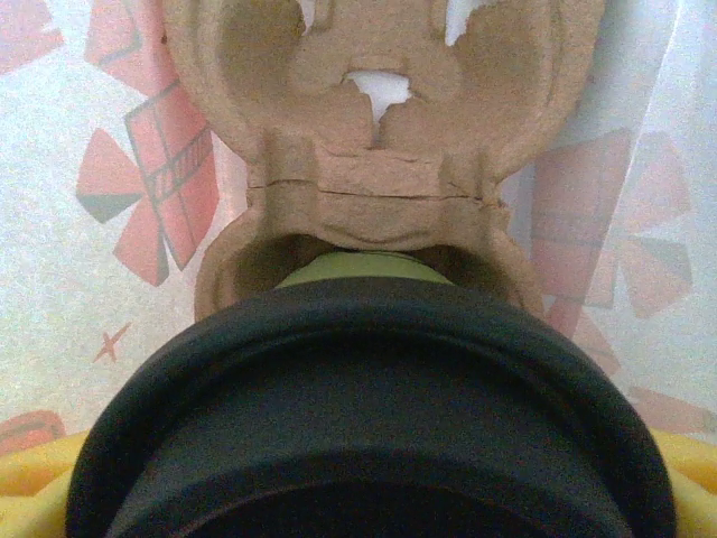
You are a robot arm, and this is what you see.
Q: How far back from the lens is the pulp carrier at (370, 168)? In inches, please. Reply in plain English.
A: The scene depth at the pulp carrier at (370, 168) is 4.8 inches.
Q: Which is at less depth: the spot at pixel (469, 96) or the coffee at (370, 382)? Reply in plain English.
A: The spot at pixel (469, 96) and the coffee at (370, 382) differ in depth, and the closer of them is the coffee at (370, 382).
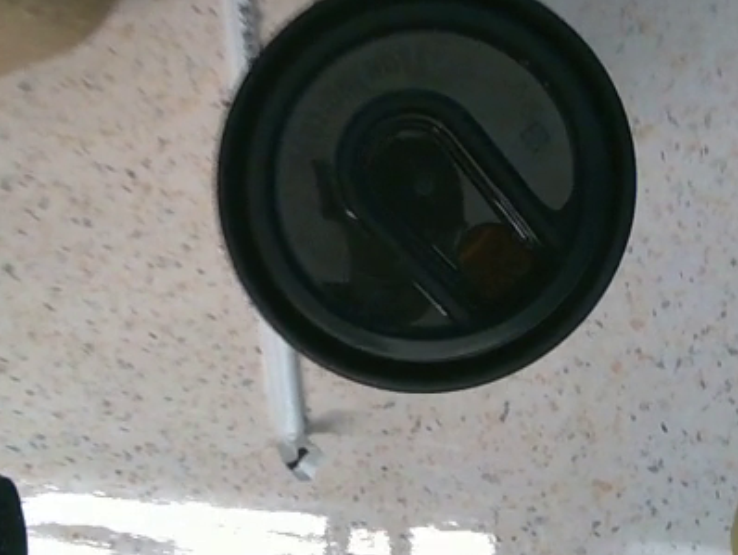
Q: How far back from the lens is the loose straw at (284, 387)? In inches, please. Reply in plain English.
A: The scene depth at the loose straw at (284, 387) is 10.5 inches.
Q: Which is at less depth: the spot at pixel (703, 348) or the spot at pixel (269, 255)? Reply in plain English.
A: The spot at pixel (703, 348) and the spot at pixel (269, 255) differ in depth, and the closer of them is the spot at pixel (269, 255).
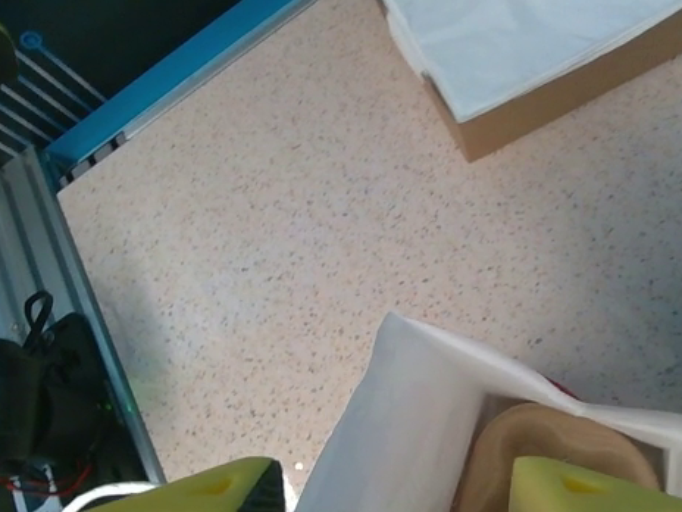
Q: How far back from the lens is the spot at pixel (669, 86)? In inches, please. Reply in plain English.
A: The scene depth at the spot at pixel (669, 86) is 16.6 inches.
Q: Which is at less depth: the spot at pixel (396, 96) or the spot at pixel (681, 359)? Reply in plain English.
A: The spot at pixel (396, 96) and the spot at pixel (681, 359) differ in depth, and the closer of them is the spot at pixel (681, 359).
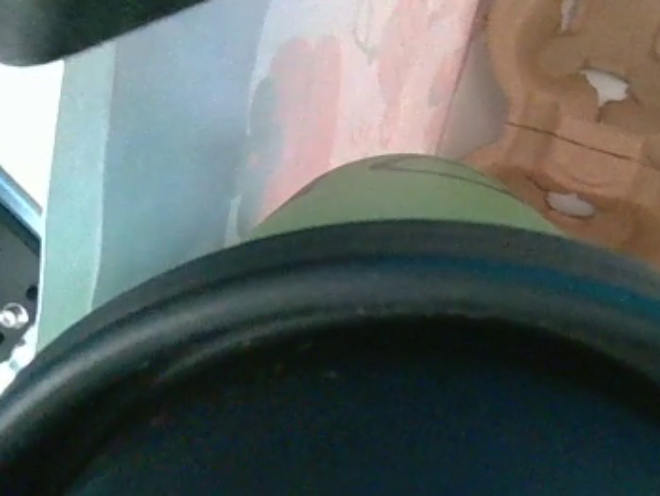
Q: How far back from the lens is the spot at pixel (42, 44)? In inches, please. Reply in plain English.
A: The scene depth at the spot at pixel (42, 44) is 2.7 inches.
